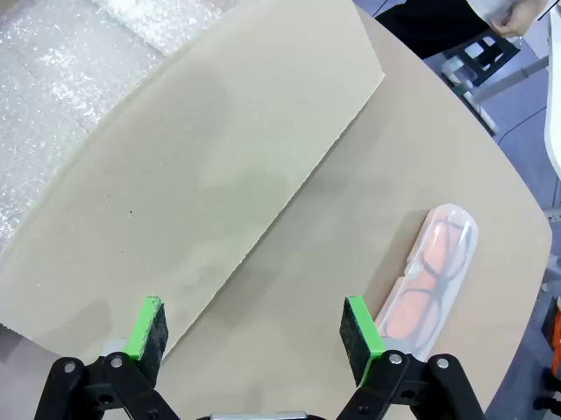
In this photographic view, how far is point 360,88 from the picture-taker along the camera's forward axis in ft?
0.813

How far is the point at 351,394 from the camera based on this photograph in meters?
0.251

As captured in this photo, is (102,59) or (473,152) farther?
(473,152)

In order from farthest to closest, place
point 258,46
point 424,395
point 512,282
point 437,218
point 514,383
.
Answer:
point 514,383
point 512,282
point 437,218
point 258,46
point 424,395

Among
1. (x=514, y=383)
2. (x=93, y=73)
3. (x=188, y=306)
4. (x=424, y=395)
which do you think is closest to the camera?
(x=424, y=395)

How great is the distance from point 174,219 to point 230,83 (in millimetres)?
86

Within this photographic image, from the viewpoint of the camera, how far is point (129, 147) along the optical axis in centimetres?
14.6

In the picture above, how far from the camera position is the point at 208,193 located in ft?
0.607

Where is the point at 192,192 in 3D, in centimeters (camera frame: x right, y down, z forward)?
(-5.1, -1.3, 17.8)

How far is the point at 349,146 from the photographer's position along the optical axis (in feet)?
0.905

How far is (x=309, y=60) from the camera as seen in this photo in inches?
8.06

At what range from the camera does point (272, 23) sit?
6.93 inches

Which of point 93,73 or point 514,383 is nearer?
point 93,73

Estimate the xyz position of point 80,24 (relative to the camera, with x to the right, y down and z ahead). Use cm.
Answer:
(-19.6, -18.8, 22.3)

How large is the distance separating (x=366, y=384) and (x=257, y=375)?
17.9 centimetres

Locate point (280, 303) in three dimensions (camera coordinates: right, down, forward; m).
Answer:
(-0.001, 0.069, 0.245)

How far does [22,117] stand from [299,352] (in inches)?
12.43

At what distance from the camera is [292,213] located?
0.255 m

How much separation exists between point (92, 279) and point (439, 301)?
299 mm

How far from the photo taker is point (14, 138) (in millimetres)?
197

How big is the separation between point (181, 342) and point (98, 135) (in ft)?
0.534

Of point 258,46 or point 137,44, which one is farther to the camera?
point 137,44

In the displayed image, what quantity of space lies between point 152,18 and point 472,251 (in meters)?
0.391
